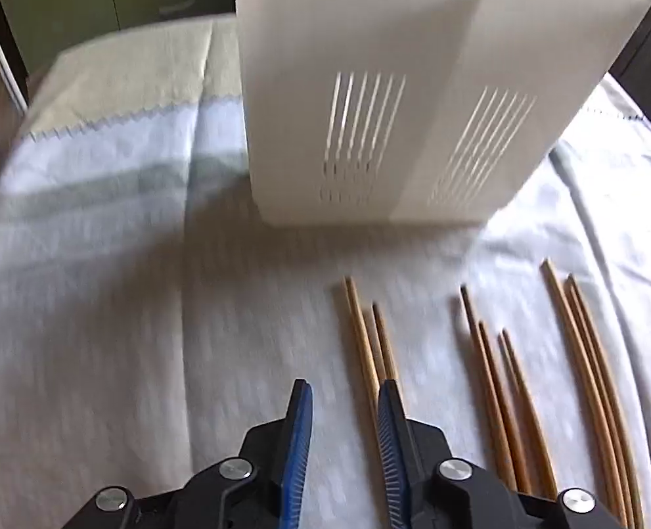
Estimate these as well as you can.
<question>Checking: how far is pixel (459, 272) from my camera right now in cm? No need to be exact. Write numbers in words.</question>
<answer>Twenty centimetres.</answer>
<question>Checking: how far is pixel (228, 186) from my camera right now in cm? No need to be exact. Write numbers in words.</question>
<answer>Twenty-two centimetres.</answer>
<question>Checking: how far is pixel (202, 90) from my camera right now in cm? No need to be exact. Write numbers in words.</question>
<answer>Twenty-six centimetres.</answer>
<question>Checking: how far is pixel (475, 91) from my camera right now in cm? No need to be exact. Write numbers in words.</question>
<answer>Thirteen centimetres.</answer>
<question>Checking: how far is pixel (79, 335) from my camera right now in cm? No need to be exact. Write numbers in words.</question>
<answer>Seventeen centimetres.</answer>
